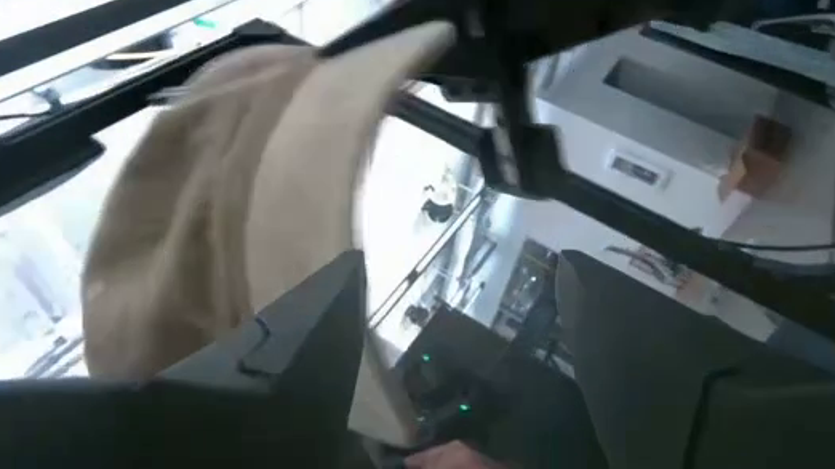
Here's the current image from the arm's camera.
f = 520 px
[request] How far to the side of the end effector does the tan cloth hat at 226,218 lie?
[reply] It comes to 78 mm left.
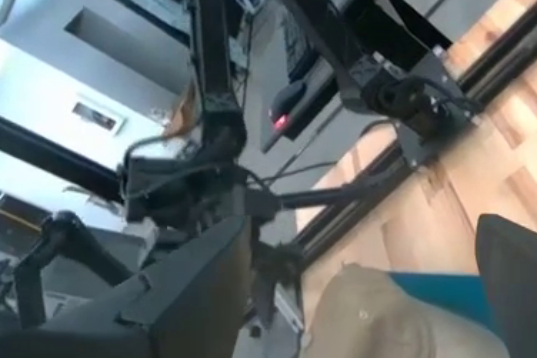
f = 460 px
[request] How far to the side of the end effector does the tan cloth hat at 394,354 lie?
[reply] It comes to 52 mm right.
